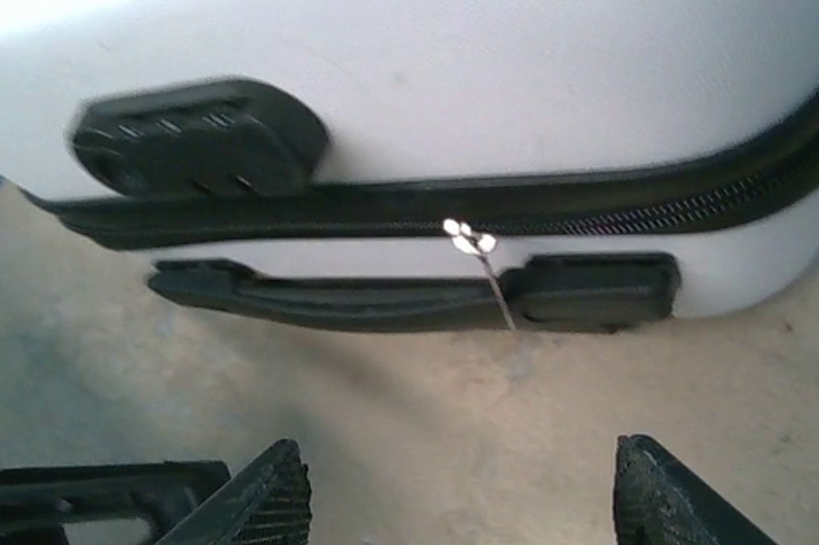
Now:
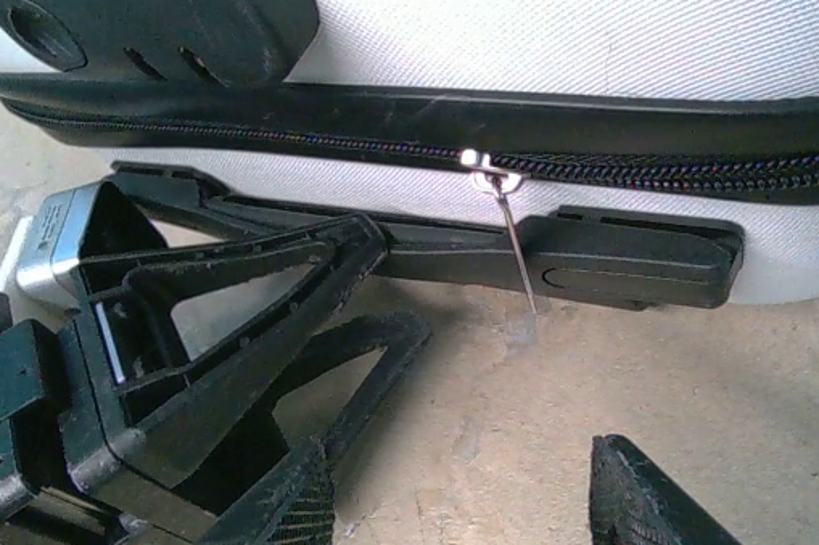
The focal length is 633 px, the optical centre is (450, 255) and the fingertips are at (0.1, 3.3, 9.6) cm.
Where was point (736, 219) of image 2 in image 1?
[666, 249]
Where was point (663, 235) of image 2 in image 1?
[612, 269]
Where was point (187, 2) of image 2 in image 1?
[236, 143]
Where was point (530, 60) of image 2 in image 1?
[489, 154]
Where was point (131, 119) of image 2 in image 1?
[176, 227]
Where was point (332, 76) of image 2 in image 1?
[344, 180]
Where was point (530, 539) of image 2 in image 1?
[546, 542]
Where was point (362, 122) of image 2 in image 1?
[367, 211]
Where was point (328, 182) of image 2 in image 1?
[342, 259]
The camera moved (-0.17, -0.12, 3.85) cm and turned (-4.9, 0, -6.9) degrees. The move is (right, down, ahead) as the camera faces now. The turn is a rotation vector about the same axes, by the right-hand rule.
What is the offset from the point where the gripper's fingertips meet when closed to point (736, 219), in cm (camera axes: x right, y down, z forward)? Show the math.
In image 1: (666, 249)
Lens distortion: small
Without the rotation = (666, 249) rotated by (4.9, 0, 6.9) degrees = (669, 221)
Shift in x = 669 - 736 = -67 px
Pixels from centre = 669 - 450 = 219 px
Depth = (focal length * move right - pixels from centre * move ahead) / shift = (633 * (-0.17) - 219 * 3.85) / (-67) = (-107.61 - 843.15) / (-67) = -950.76 / (-67) = 14.2 cm
Right of the camera = (x - centre x) * depth / focal length = (736 - 450) * 14.2 / 633 = 6.4 cm
Down from the camera = (y - centre y) * depth / focal length = (219 - 255) * 14.2 / 633 = -0.8 cm
Offset = (right, down, depth) - fingertips = (6.4, -0.8, 14.2) - (0.1, 3.3, 9.6) = (6.3, -4.1, 4.6) cm
Between the fingers? no
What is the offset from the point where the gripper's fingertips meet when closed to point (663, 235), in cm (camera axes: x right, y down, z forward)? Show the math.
In image 1: (612, 269)
Lens distortion: small
Without the rotation = (612, 269) rotated by (4.9, 0, 6.9) degrees = (612, 234)
Shift in x = 612 - 663 = -51 px
Pixels from centre = 612 - 450 = 162 px
Depth = (focal length * move right - pixels from centre * move ahead) / shift = (633 * (-0.17) - 162 * 3.85) / (-51) = (-107.61 - 623.7) / (-51) = -731.31 / (-51) = 14.3 cm
Right of the camera = (x - centre x) * depth / focal length = (663 - 450) * 14.3 / 633 = 4.8 cm
Down from the camera = (y - centre y) * depth / focal length = (235 - 255) * 14.3 / 633 = -0.5 cm
Offset = (right, down, depth) - fingertips = (4.8, -0.5, 14.3) - (0.1, 3.3, 9.6) = (4.7, -3.8, 4.7) cm
Between the fingers? no
